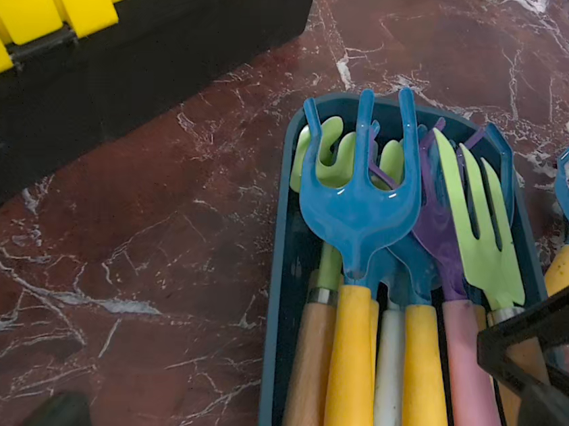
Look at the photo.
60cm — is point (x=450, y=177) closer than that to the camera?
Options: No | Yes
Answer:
Yes
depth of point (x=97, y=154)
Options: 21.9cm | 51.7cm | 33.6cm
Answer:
33.6cm
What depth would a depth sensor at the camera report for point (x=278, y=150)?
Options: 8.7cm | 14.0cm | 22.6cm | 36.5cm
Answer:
36.5cm
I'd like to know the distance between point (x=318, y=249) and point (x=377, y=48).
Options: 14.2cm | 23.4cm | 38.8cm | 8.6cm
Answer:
23.4cm
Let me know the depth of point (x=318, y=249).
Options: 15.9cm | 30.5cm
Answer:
30.5cm
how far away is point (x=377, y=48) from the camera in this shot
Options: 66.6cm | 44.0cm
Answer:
44.0cm
